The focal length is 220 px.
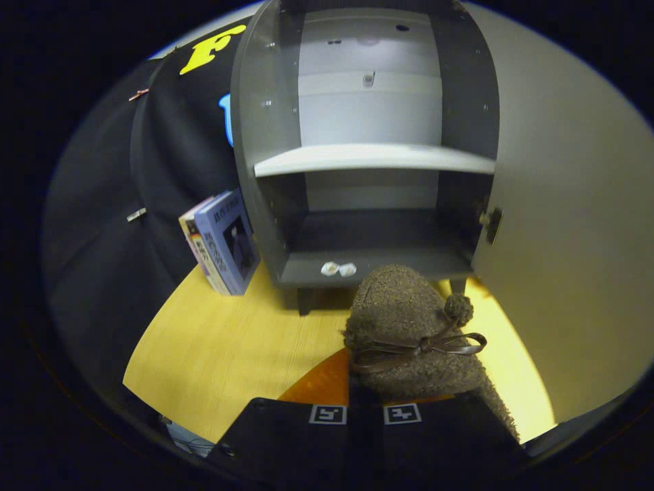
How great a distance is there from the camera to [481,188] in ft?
0.917

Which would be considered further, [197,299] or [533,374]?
[197,299]

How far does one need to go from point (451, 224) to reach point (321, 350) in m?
0.396

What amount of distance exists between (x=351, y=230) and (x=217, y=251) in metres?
0.288

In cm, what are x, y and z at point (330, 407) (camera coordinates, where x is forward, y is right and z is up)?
(6.3, -0.2, -7.0)

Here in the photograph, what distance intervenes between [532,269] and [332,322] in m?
0.347

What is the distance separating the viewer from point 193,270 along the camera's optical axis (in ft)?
2.009

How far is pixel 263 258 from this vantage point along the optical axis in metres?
0.330

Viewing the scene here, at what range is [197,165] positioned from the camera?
631 millimetres

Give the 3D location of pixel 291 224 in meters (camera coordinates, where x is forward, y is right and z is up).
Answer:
(0.434, -0.070, 0.047)

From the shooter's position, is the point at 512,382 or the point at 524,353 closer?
the point at 512,382

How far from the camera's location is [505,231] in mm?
220

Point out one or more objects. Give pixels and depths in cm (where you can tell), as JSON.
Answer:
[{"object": "fuzzy brown shoe", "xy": [404, 327]}, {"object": "cabinet", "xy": [362, 266], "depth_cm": 35.3}, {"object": "open door", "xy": [574, 225]}]

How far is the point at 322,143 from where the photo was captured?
481 millimetres

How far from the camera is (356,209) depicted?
568 mm

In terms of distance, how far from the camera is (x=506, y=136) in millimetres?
185

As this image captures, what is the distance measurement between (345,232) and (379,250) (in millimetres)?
104

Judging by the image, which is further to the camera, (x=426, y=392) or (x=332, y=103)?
(x=332, y=103)
